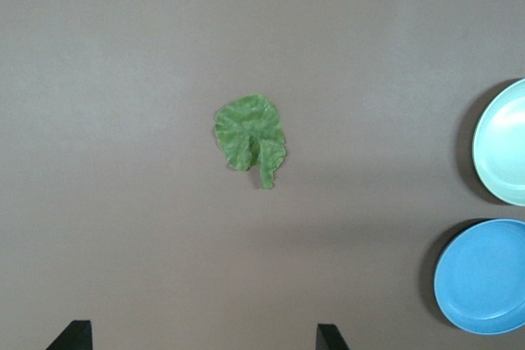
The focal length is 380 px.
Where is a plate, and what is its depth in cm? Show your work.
Location: (488, 268)
Endpoints: (487, 221), (487, 333)
Size in the image = 333 - 221 = 112 px
Physical size ≈ 19.2 cm
Distance = focal length · physical size / size in the image = 380 · 19.2 / 112 = 65.1 cm
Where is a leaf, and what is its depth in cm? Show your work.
Location: (248, 128)
Endpoints: (240, 98), (263, 188)
Size in the image = √((263 - 240)² + (188 - 98)²) = 93 px
Physical size ≈ 14.2 cm
Distance = focal length · physical size / size in the image = 380 · 14.2 / 93 = 58.0 cm
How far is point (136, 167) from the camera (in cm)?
59.7
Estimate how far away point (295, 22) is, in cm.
56.1
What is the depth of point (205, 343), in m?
0.649
